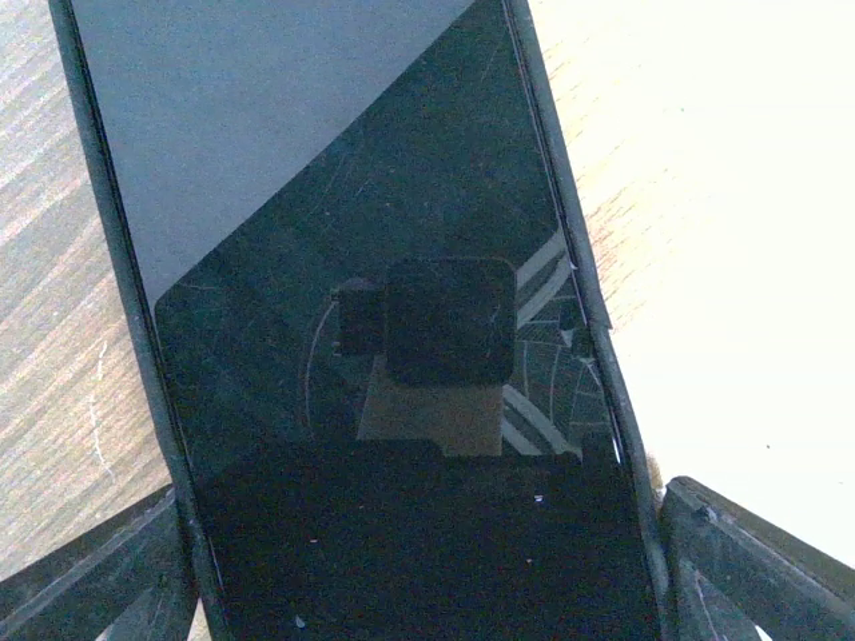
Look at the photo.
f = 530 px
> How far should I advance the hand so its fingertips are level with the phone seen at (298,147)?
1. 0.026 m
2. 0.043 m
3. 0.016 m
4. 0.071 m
1
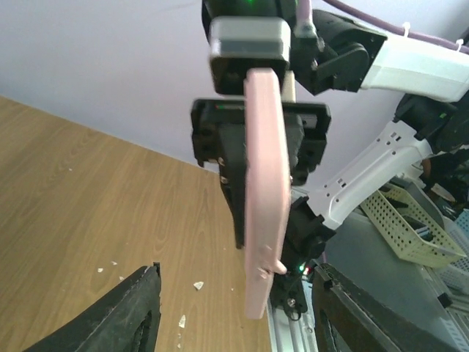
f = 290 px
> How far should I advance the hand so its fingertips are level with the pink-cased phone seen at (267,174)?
0.010 m
